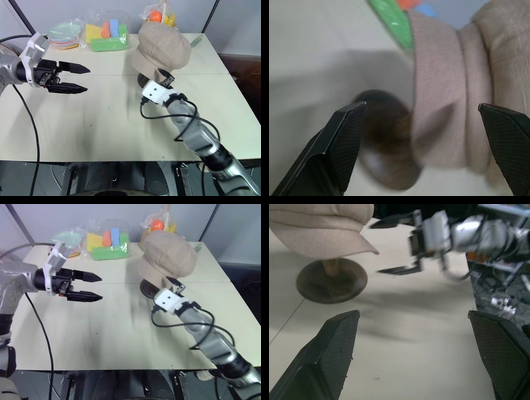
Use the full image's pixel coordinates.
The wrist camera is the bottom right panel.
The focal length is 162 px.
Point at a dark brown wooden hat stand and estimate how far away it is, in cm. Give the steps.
Position in the image: (331, 281)
Edge pixels: (296, 285), (367, 278)
Apparent span = sqrt((367 - 296)**2 + (285 - 278)**2) = 71 px
Actual span ~ 15.5 cm
Distance from the camera = focal length * actual span / apparent span = 162 * 15.5 / 71 = 35.4 cm
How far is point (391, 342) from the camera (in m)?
0.293
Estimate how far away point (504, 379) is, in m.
0.070
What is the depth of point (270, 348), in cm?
26.1
